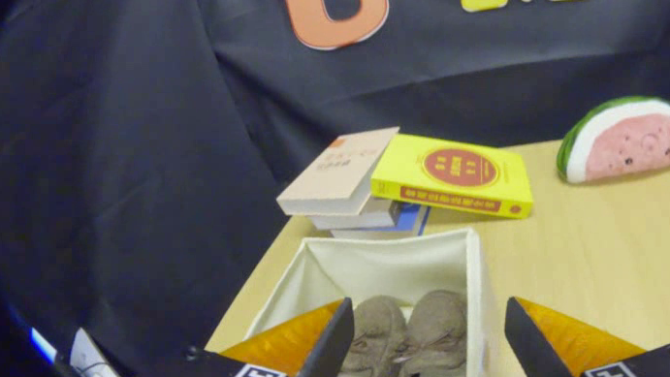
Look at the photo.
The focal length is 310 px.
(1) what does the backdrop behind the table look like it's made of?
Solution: It looks like dark fabric.
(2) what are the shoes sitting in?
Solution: the white open bin
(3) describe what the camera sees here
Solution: A gripper is over a light wood-look table with a white open bin holding a pair of shoes, a few stacked books and a watermelon-slice object, against a dark backdrop.
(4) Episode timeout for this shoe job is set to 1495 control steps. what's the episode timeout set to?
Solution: 1495 control steps
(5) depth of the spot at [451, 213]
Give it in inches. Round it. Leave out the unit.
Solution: 20
